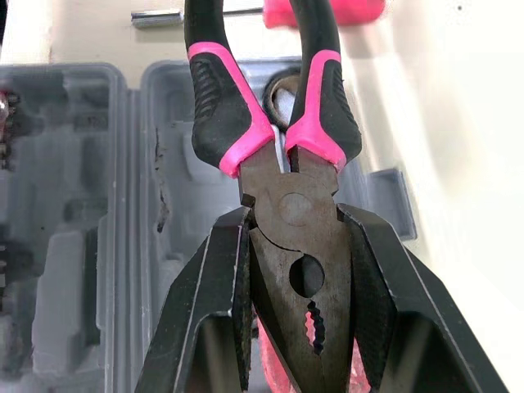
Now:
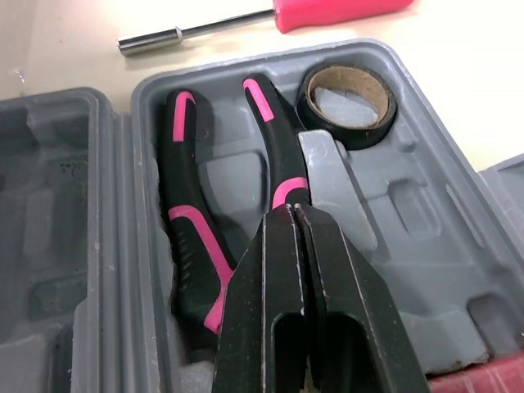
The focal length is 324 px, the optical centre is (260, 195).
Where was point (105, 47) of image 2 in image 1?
[120, 16]
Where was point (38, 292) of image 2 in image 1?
[73, 206]
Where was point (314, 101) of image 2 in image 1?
[275, 99]
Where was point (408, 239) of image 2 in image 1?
hidden
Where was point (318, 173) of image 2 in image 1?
hidden
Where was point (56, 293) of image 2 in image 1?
[85, 208]
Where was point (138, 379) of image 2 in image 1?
[136, 263]
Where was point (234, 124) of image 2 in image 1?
hidden
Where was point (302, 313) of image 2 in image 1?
on the gripper
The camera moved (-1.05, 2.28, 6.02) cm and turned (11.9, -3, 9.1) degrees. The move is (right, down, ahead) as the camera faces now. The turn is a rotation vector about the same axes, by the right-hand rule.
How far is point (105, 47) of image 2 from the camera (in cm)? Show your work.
In image 1: (120, 16)
Lens distortion: small
Without the rotation = (120, 16) rotated by (-11.9, 3, -9.1) degrees = (131, 118)
Shift in y = 118 - 47 = 71 px
Pixels from centre = 118 - 195 = -77 px
Depth = (focal length * move down - pixels from centre * move ahead) / shift = (324 * 2.28 - (-77) * 6.02) / 71 = (738.72 - (-463.54)) / 71 = 1202.26 / 71 = 16.9 cm
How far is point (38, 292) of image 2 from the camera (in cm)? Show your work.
In image 1: (73, 206)
Lens distortion: small
Without the rotation = (73, 206) rotated by (-11.9, 3, -9.1) degrees = (98, 302)
Shift in x = 98 - 38 = 60 px
Pixels from centre = 98 - 260 = -162 px
Depth = (focal length * move right - pixels from centre * move ahead) / shift = (324 * (-1.05) - (-162) * 6.02) / 60 = (-340.2 - (-975.24)) / 60 = 635.04 / 60 = 10.6 cm
